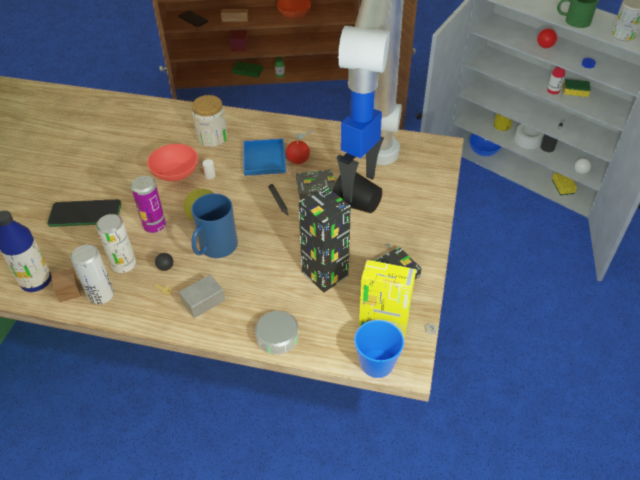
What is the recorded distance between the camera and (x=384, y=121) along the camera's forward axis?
1560 mm

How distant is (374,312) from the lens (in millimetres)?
1257

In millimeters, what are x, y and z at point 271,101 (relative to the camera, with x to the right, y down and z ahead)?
(-225, -642, 3059)

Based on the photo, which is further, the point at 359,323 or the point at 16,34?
the point at 16,34

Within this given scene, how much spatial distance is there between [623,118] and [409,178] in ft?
3.550

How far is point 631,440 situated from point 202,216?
1.407m

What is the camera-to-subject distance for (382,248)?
146.1 cm

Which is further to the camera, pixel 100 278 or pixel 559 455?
pixel 559 455

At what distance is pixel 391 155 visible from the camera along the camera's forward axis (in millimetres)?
1628

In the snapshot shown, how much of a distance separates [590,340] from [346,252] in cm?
120.0

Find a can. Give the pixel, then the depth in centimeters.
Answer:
[116, 243], 134.8 centimeters

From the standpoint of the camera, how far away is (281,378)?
206.9 cm

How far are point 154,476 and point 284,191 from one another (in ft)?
2.995

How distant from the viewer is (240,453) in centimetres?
190.3

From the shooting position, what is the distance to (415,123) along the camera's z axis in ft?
9.638

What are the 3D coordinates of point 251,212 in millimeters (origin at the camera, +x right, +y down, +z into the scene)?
(-160, -64, 1541)

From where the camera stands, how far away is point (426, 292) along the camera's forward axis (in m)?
1.376

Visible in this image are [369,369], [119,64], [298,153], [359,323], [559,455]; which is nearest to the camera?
[369,369]

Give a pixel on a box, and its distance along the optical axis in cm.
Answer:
[314, 182], 156.5 cm
